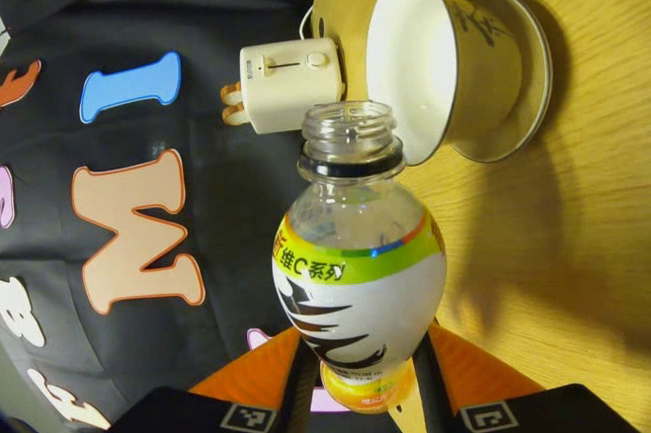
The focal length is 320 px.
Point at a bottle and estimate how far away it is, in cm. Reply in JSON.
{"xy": [360, 246], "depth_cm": 8.0}
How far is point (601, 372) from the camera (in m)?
0.088
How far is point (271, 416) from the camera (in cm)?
6.1
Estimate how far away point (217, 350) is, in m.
0.520
